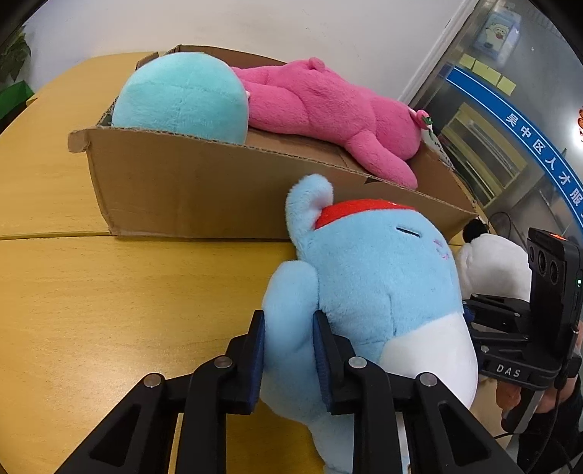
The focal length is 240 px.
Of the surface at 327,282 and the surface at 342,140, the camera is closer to the surface at 327,282.
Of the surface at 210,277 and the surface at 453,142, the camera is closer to the surface at 210,277.
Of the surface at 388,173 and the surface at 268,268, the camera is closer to the surface at 268,268.
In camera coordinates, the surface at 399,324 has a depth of 4 in.
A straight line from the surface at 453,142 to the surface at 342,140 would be 34 in long.
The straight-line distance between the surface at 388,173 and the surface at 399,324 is 11 in.
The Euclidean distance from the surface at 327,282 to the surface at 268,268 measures 3 in.
